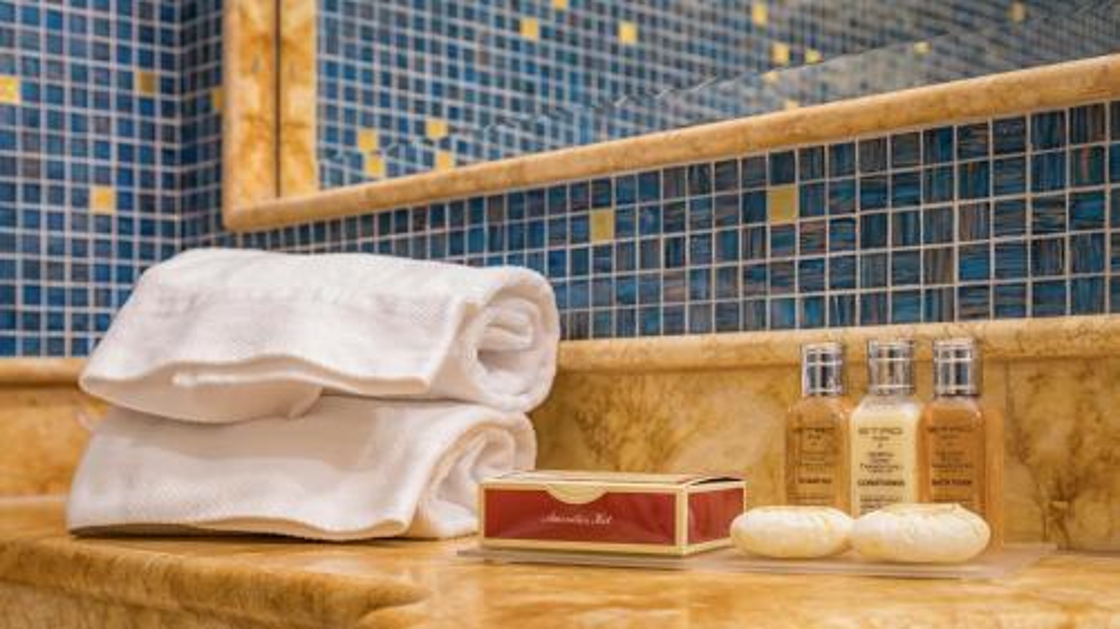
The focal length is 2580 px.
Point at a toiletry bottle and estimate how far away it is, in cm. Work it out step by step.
Location: (955, 430)
Edges: (955, 339), (955, 500)
Size in the image = 500 - 339 = 161 px
Physical size ≈ 8.4 cm
Depth = focal length · physical size / size in the image = 2580 · 8.4 / 161 = 134.6 cm
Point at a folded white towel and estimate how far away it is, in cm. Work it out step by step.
Location: (323, 334)
Edges: (99, 343), (556, 330)
Size in the image = √((556 - 99)² + (343 - 330)²) = 457 px
Physical size ≈ 27.0 cm
Depth = focal length · physical size / size in the image = 2580 · 27.0 / 457 = 152.4 cm
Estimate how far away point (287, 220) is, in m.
1.905
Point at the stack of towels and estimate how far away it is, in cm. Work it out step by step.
Location: (314, 397)
Edges: (95, 433), (552, 365)
Size in the image = √((552 - 95)² + (433 - 365)²) = 462 px
Physical size ≈ 27.2 cm
Depth = focal length · physical size / size in the image = 2580 · 27.2 / 462 = 151.9 cm
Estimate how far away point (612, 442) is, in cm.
163.3
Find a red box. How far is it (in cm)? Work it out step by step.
Location: (610, 511)
Edges: (480, 511), (742, 511)
Size in the image = 742 - 480 = 262 px
Physical size ≈ 13.7 cm
Depth = focal length · physical size / size in the image = 2580 · 13.7 / 262 = 134.9 cm
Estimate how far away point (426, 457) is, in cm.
147.0
